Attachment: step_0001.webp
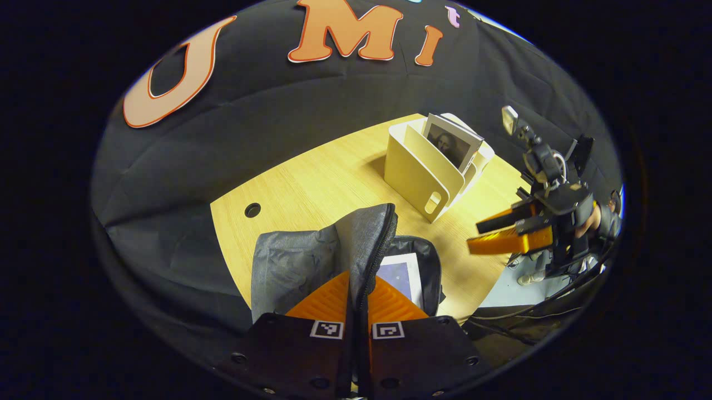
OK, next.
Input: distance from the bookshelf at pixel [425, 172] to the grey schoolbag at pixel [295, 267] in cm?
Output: 37.3 cm
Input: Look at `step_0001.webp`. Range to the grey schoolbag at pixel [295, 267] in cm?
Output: 34.4 cm
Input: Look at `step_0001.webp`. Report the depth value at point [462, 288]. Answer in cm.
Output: 33.4 cm
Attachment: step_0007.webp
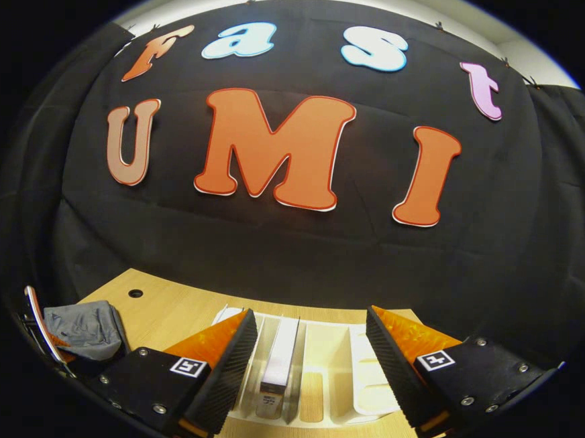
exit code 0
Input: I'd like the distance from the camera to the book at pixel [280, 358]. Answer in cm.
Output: 20.4 cm
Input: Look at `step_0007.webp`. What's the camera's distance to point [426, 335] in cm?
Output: 8.5 cm
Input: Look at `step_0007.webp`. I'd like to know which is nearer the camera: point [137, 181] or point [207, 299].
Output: point [137, 181]
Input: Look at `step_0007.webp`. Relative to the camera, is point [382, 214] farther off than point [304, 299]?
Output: no
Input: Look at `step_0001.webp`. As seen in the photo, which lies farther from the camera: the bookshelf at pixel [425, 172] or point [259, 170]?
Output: point [259, 170]
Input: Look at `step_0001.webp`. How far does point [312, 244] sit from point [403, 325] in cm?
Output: 33.7 cm
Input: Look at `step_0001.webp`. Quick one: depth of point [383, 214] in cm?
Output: 13.9 cm
